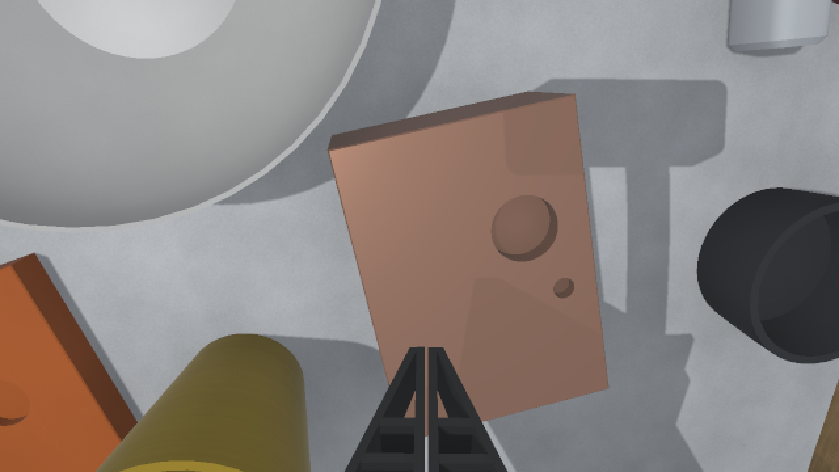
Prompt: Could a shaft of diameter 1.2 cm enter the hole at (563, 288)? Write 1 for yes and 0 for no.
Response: 0

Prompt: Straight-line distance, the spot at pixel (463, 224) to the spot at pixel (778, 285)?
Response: 17.5 cm

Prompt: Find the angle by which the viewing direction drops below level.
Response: 72 degrees

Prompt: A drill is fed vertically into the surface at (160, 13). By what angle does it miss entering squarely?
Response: 0 degrees

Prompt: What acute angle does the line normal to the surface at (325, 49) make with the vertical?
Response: 56 degrees

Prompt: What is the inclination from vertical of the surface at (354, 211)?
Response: 90 degrees

